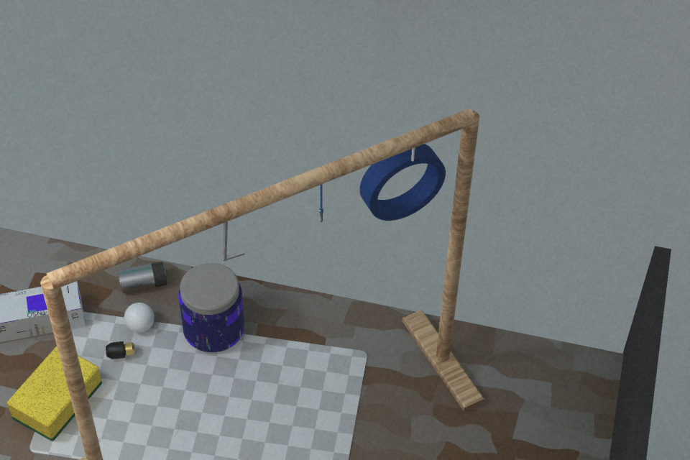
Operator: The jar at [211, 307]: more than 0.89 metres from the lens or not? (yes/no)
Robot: Yes.
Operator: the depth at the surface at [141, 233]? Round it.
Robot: 3.1 metres.
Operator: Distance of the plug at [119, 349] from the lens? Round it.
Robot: 1.8 metres.
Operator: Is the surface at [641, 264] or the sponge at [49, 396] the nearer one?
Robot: The sponge at [49, 396].
